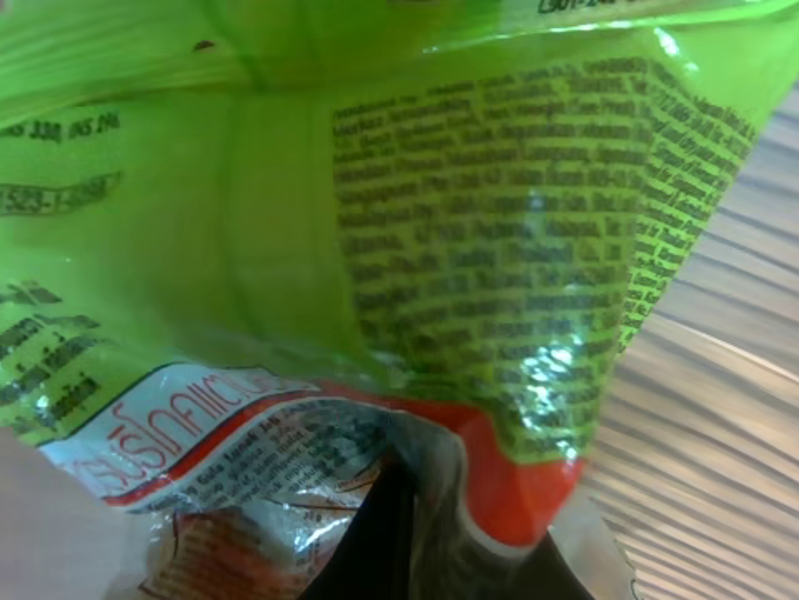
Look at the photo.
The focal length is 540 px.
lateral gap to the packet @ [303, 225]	2 cm to the left
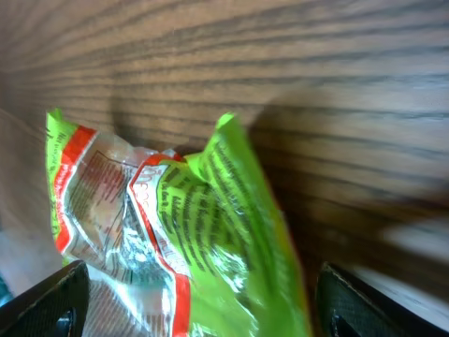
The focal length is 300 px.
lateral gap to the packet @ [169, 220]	1 cm to the left
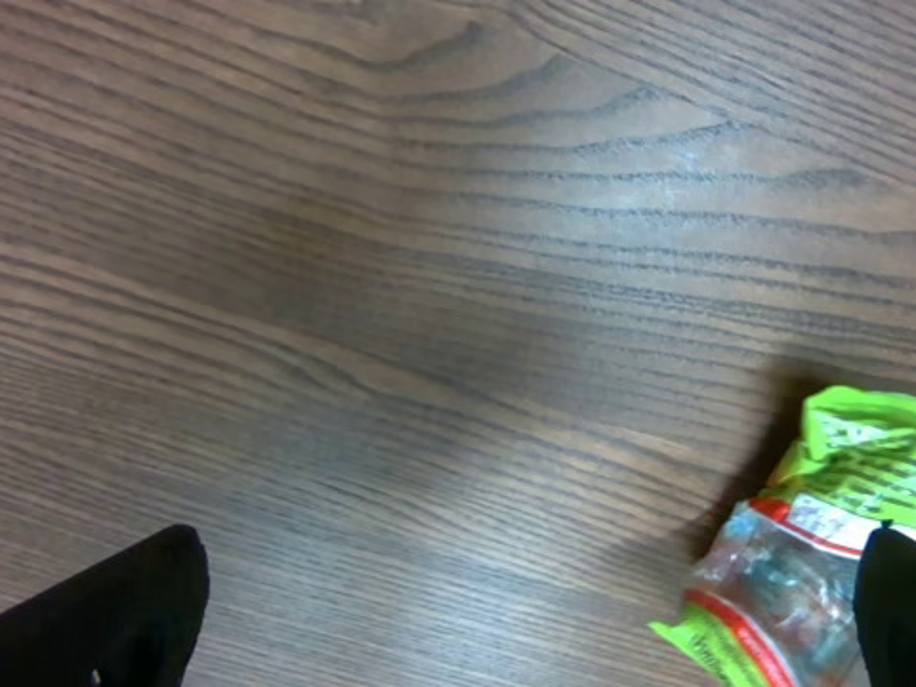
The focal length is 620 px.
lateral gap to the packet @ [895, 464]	13 cm to the right
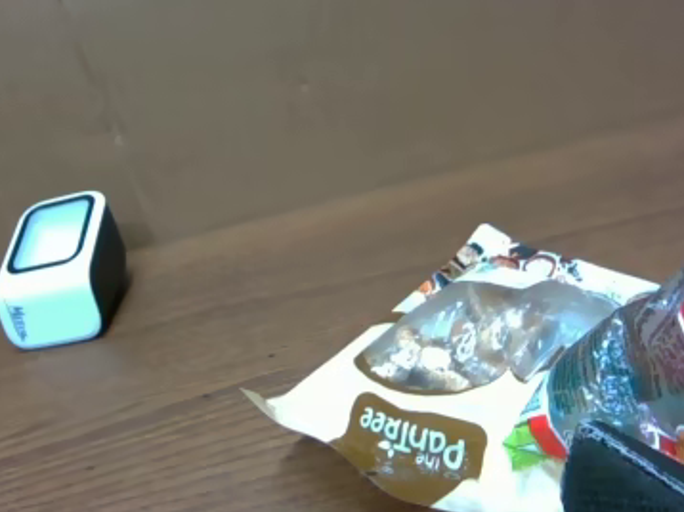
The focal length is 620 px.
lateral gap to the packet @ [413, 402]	7 cm to the right
